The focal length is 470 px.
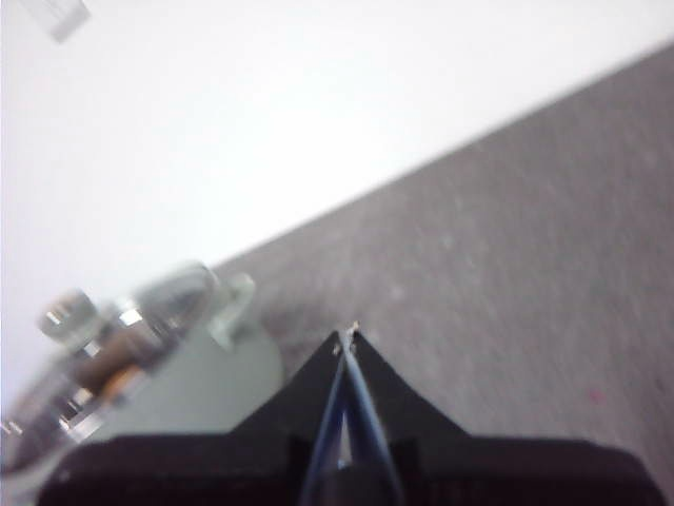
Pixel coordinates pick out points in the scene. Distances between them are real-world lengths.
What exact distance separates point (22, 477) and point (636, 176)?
57.0cm

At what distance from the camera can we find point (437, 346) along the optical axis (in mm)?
411

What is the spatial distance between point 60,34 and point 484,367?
79.7cm

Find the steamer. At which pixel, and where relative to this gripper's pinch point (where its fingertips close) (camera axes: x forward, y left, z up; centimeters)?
(180, 391), offset (23.0, 12.6, -8.1)

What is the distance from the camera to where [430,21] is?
0.66 m

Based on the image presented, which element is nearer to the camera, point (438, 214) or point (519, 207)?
point (519, 207)

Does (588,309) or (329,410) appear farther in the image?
(588,309)

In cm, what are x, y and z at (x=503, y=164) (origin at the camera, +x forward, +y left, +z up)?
(62.4, -20.7, 11.4)

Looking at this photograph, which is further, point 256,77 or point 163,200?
point 163,200

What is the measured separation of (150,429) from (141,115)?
608 mm

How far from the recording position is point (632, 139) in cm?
50.5

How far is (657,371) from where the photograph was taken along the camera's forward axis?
28.7 centimetres

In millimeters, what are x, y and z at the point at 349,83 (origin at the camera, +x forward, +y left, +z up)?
(723, -5, 255)

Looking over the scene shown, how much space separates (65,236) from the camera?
96.5 cm

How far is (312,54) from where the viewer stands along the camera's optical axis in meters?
0.71

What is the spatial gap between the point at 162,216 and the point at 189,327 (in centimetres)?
59.1

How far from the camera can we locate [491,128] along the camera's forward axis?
2.401 ft

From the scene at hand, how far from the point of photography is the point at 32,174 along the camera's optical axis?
2.915 ft
